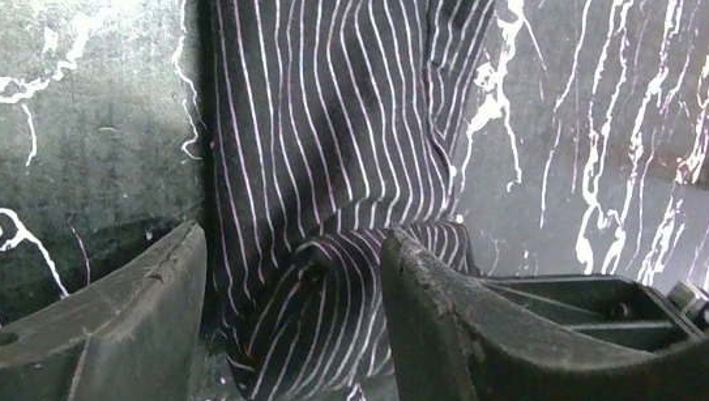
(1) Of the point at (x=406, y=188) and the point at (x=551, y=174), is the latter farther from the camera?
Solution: yes
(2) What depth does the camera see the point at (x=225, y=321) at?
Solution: Estimated at 16.2 cm.
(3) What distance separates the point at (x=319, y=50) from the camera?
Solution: About 15.7 cm from the camera.
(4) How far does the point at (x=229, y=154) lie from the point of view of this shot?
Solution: Close to 14.8 cm.
